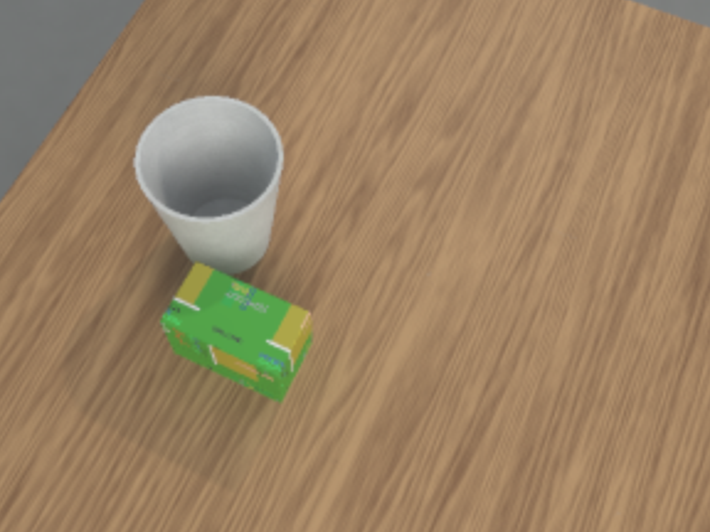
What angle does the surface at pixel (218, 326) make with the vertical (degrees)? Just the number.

90

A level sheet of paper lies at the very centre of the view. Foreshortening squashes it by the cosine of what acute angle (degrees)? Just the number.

26

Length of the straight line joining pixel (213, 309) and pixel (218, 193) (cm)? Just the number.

12

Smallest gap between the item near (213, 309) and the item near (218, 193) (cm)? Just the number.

1

